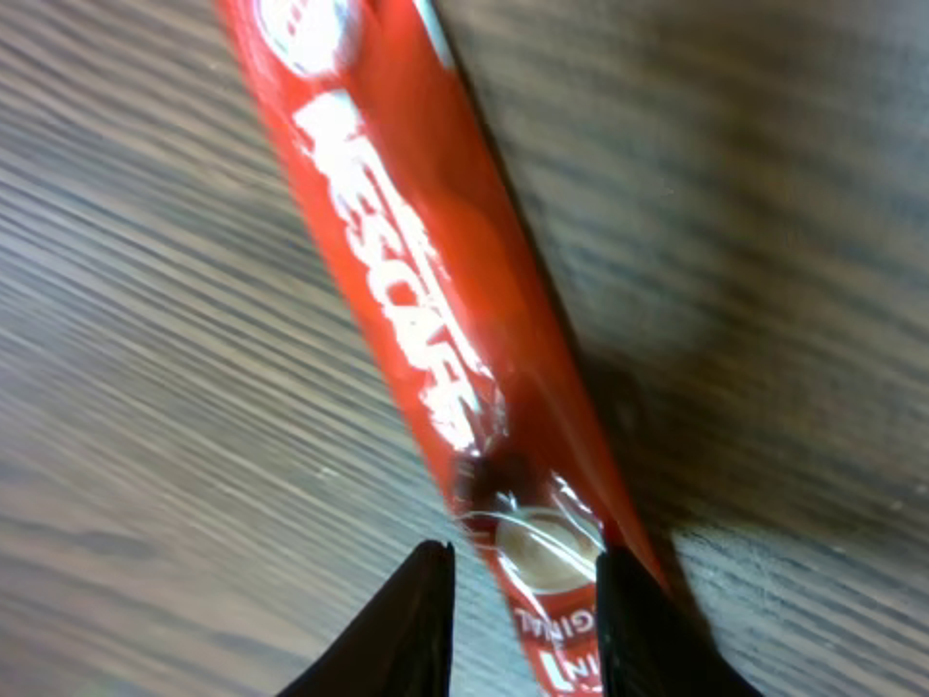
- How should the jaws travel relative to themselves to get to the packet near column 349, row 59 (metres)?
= left by 0.024, up by 0.071 and forward by 0.018
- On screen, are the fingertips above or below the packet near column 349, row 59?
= below
